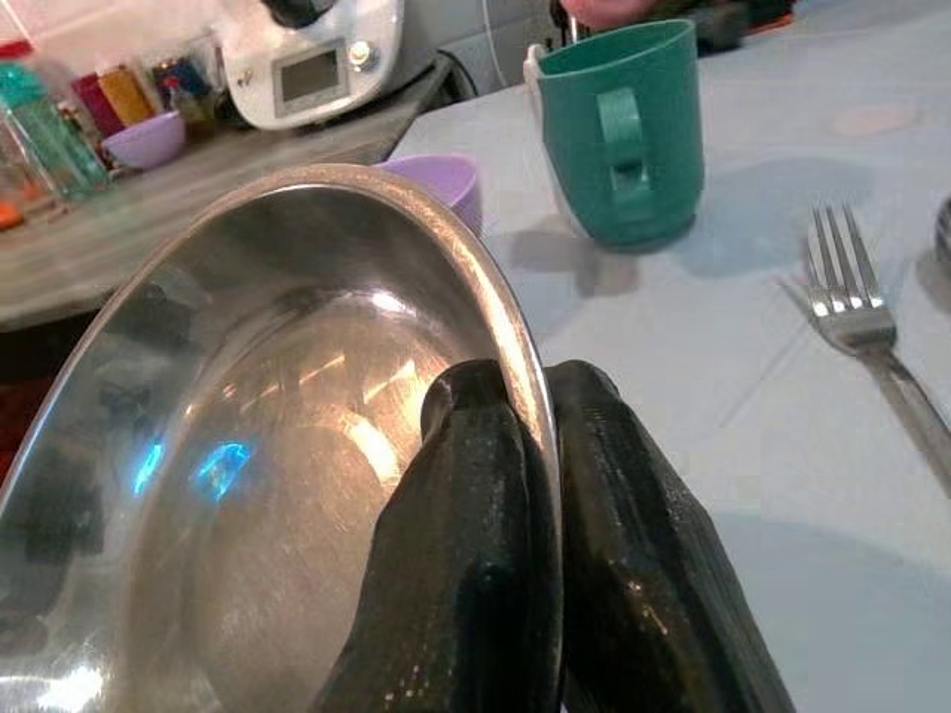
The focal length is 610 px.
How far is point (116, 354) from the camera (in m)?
0.169
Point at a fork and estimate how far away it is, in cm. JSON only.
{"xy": [850, 311], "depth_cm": 21.4}
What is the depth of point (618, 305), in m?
0.273
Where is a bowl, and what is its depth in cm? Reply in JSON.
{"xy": [153, 141], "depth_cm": 97.5}
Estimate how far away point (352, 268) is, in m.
0.146
